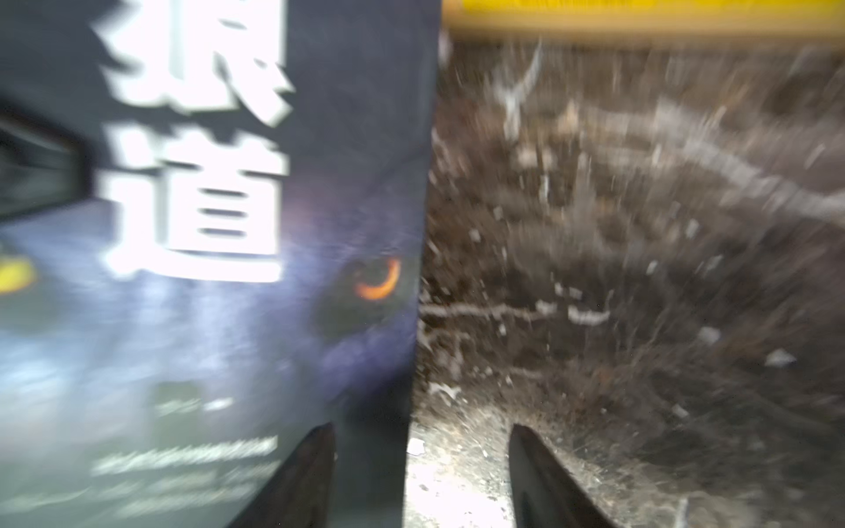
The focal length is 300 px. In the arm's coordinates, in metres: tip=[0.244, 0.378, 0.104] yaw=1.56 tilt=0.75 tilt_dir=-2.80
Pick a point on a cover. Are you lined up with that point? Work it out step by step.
Cover: at (205, 319)
Spot straight below the gripper: (462, 397)
Offset right in the picture ≈ -0.061 m
Offset up in the picture ≈ 0.036 m
Picture right, in the arm's axes = (cos(yaw), sin(yaw)) = (cos(1.56), sin(1.56)) = (0.011, 1.000)
Picture up, in the arm's axes = (-sin(yaw), cos(yaw)) = (-1.000, 0.011)
Move = offset right · picture right + offset up · picture up = -0.061 · (0.011, 1.000) + 0.036 · (-1.000, 0.011) = (-0.037, -0.061) m
Target = tip + move = (0.244, 0.378) + (-0.037, -0.061) = (0.207, 0.317) m
Length of the move = √((-0.037)² + (-0.061)²) = 0.071 m
Lined up (within 0.02 m)? 0.071 ≥ 0.02, so no
